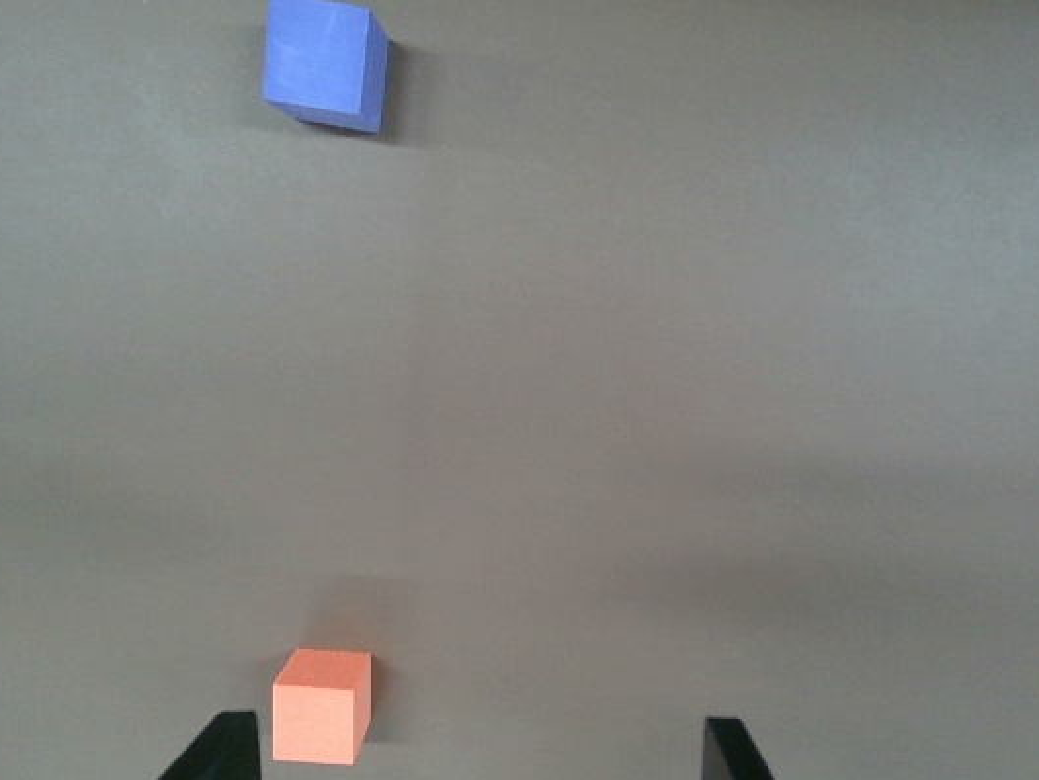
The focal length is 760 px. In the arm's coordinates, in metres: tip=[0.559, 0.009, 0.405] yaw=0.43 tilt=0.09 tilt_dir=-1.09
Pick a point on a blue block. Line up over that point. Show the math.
Blue block: at (327, 47)
Spot straight below the gripper: (514, 423)
Error right in the image ≈ -0.106 m
Error up in the image ≈ 0.239 m
Image right, in the arm's axes = (cos(yaw), sin(yaw)) = (cos(0.43), sin(0.43)) = (0.909, 0.417)
Image up, in the arm's axes = (-sin(yaw), cos(yaw)) = (-0.417, 0.909)
Move = error right × image right + error up × image up = -0.106 × (0.909, 0.417) + 0.239 × (-0.417, 0.909) = (-0.196, 0.173) m
Goal = tip + move = (0.559, 0.009) + (-0.196, 0.173) = (0.363, 0.182) m
Length of the move = √((-0.196)² + 0.173²) = 0.261 m
Lined up before moving (within 0.02 m)? 0.261 ≥ 0.02, so no
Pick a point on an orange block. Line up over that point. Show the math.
Orange block: at (323, 689)
Spot straight below the gripper: (514, 423)
Error right in the image ≈ -0.142 m
Error up in the image ≈ -0.185 m
Image right, in the arm's axes = (cos(yaw), sin(yaw)) = (cos(0.43), sin(0.43)) = (0.909, 0.417)
Image up, in the arm's axes = (-sin(yaw), cos(yaw)) = (-0.417, 0.909)
Move = error right × image right + error up × image up = -0.142 × (0.909, 0.417) + (-0.185) × (-0.417, 0.909) = (-0.052, -0.227) m
Goal = tip + move = (0.559, 0.009) + (-0.052, -0.227) = (0.507, -0.218) m
Length of the move = √((-0.052)² + (-0.227)²) = 0.233 m
Lined up before moving (within 0.02 m)? 0.233 ≥ 0.02, so no
